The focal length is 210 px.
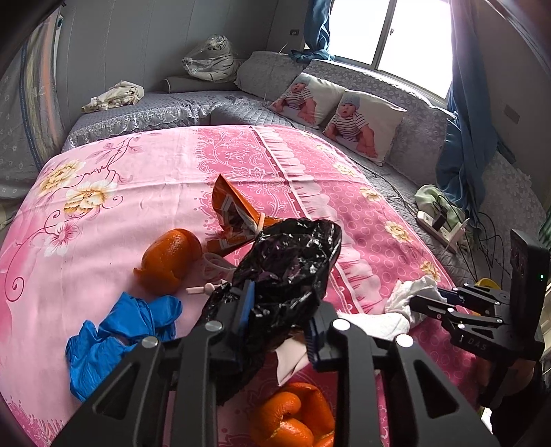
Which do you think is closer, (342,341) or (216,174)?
(342,341)

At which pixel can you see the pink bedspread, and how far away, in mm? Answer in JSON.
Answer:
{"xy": [145, 179], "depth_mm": 263}

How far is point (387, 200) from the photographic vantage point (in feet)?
2.112

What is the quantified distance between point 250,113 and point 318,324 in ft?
4.063

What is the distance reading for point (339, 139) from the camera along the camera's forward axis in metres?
1.012

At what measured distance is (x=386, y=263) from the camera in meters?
0.239

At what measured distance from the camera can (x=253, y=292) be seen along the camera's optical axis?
0.334 feet

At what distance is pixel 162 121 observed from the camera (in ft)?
3.204

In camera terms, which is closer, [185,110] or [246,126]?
[246,126]

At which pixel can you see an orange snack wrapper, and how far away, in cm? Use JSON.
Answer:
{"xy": [234, 213], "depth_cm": 19.4}

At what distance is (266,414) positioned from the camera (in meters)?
0.089

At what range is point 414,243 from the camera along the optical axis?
0.899 ft

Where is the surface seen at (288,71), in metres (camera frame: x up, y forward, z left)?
(1.321, 1.349, -0.100)

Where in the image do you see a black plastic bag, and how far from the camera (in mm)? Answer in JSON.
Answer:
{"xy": [289, 265], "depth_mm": 110}

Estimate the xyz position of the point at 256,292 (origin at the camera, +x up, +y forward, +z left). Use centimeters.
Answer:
(-3.0, 10.5, 1.0)

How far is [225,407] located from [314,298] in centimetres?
11.0

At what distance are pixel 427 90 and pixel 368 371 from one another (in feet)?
6.227

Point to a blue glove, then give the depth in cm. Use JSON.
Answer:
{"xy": [114, 340], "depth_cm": 9.9}

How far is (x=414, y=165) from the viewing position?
922 mm

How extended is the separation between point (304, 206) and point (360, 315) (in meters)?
0.170

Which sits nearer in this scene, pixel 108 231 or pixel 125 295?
pixel 125 295
